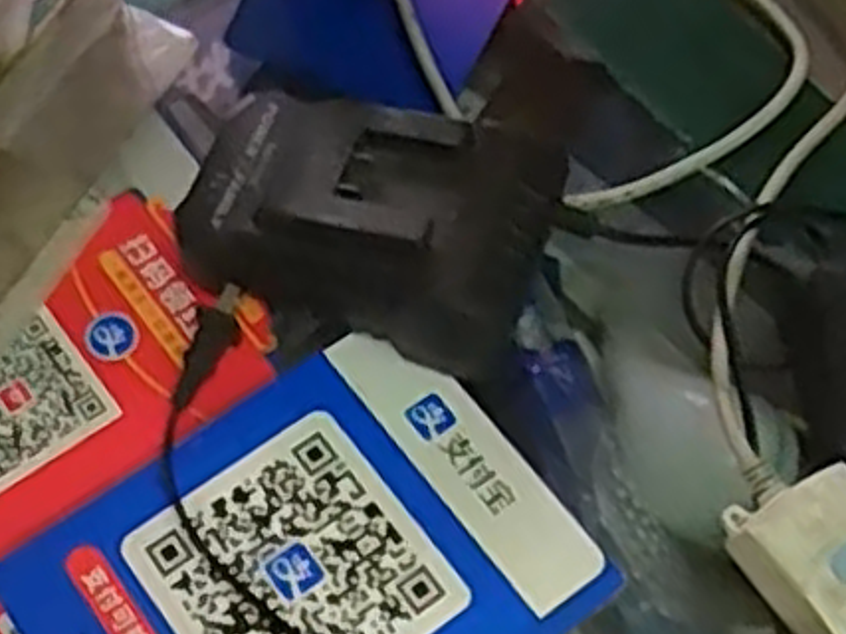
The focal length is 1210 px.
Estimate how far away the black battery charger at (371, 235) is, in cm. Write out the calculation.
Opposite edges: (203, 158), (533, 277)
Physical size ≈ 14.9 cm
Size in the image = √((533 − 203)² + (277 − 158)²) = 351 px
Distance = focal length × physical size ÷ size in the image = 1210 × 14.9 ÷ 351 = 51.4 cm
